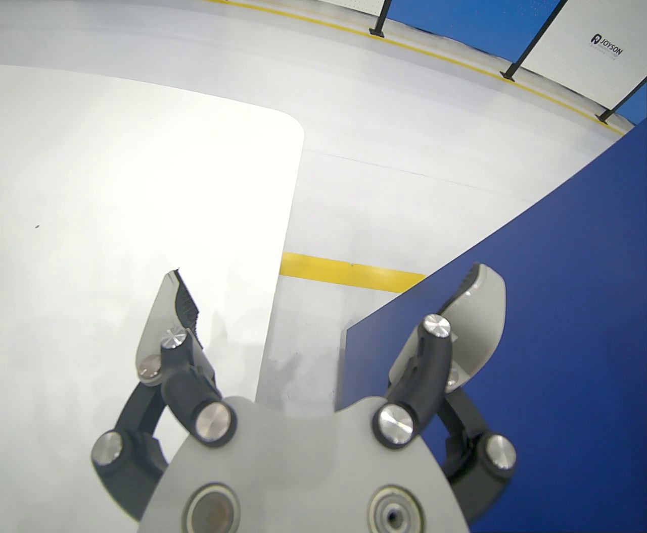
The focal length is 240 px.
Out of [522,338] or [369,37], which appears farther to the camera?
[369,37]

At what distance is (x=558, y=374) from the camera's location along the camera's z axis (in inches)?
6.22

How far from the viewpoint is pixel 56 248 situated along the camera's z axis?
20.9cm

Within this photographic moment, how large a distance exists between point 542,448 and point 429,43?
10.484 ft

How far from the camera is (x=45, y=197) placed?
22.9 centimetres

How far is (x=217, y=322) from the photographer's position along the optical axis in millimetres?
207

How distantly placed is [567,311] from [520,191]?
1714 millimetres

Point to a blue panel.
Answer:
[530, 283]

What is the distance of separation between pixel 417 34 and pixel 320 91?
1702 millimetres

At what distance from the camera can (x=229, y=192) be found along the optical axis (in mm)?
271

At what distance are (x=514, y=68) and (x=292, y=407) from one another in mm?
3627

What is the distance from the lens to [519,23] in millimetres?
1868

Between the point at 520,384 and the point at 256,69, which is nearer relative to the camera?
the point at 520,384

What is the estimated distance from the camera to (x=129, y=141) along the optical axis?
28.0 centimetres

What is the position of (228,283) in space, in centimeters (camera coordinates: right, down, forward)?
(-7.6, 2.0, 22.4)

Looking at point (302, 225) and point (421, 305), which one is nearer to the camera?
point (421, 305)

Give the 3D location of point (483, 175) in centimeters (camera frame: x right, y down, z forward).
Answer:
(104.5, -52.3, 139.3)

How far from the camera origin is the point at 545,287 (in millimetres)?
186
